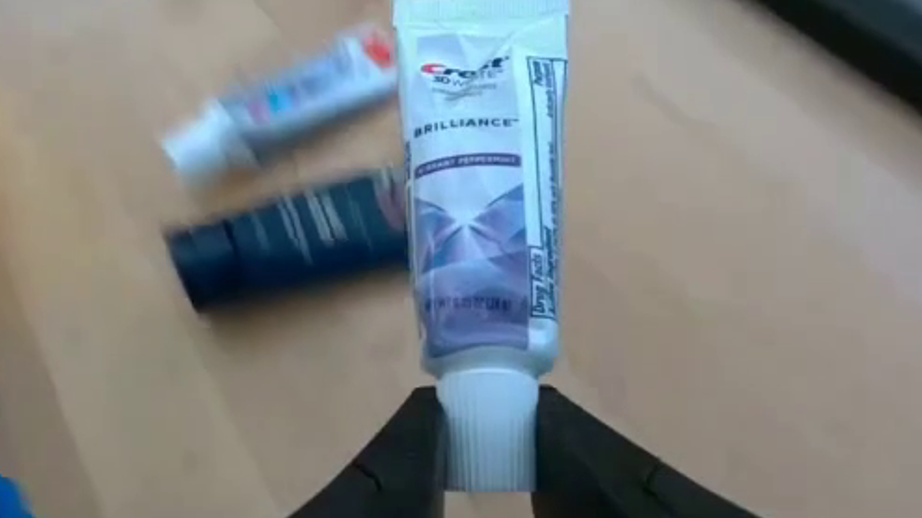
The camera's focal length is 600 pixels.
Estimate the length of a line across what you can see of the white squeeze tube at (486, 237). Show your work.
Real size ~ 2.5 cm
Opposite edges: (410, 237), (559, 237)
Apparent size = 559 - 410 = 149 px
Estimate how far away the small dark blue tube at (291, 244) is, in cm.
19.3
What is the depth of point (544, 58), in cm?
11.3
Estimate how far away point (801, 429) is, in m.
0.17
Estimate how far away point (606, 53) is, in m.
0.23
